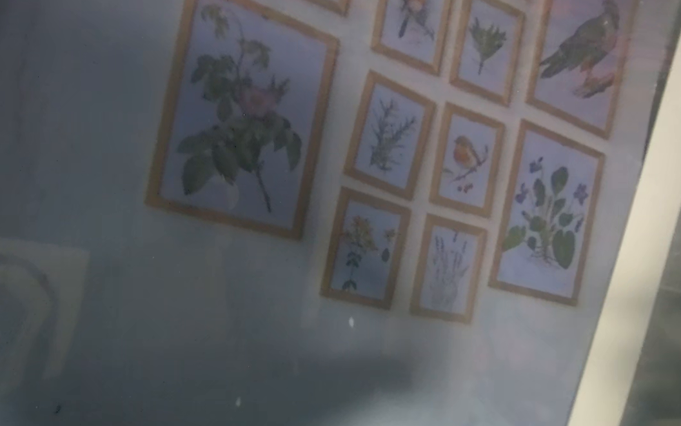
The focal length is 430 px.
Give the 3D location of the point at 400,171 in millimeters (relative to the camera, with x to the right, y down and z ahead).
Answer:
(16, -10, 114)

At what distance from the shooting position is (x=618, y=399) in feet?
0.470

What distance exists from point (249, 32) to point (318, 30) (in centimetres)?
1.6

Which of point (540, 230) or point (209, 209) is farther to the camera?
point (540, 230)

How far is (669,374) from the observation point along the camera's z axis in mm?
152

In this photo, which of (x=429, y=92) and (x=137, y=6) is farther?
(x=429, y=92)

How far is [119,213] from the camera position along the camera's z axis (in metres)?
0.094

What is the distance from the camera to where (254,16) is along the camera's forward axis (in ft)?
0.337

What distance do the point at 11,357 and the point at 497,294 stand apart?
0.118 meters

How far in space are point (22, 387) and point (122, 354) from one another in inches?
0.73

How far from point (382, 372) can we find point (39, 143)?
3.57 inches

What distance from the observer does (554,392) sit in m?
0.132

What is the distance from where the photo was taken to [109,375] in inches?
3.66

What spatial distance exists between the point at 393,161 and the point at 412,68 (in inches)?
0.92

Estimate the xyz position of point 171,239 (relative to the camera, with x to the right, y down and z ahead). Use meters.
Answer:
(-0.037, 0.006, 0.097)

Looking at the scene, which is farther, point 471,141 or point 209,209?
point 471,141

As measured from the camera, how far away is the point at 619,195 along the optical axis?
0.457ft

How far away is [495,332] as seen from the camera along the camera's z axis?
124 millimetres

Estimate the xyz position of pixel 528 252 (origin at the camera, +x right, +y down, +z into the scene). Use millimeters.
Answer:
(58, 12, 127)

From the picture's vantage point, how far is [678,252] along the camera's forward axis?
15.2 cm
